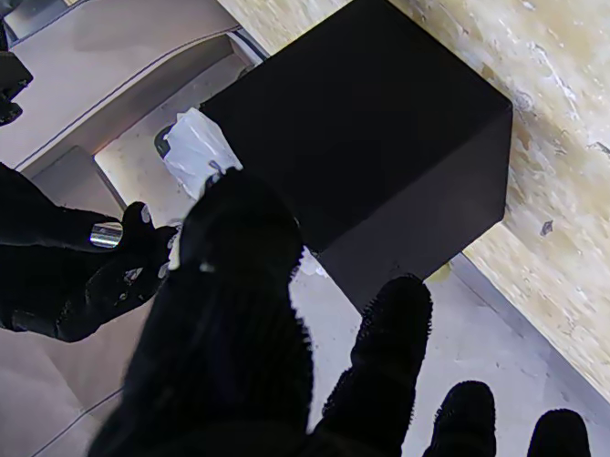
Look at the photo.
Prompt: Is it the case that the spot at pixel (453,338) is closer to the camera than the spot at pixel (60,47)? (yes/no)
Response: yes

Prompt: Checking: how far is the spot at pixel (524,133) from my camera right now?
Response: 11.5 inches

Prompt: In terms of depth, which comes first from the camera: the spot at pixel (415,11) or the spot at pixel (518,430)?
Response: the spot at pixel (415,11)

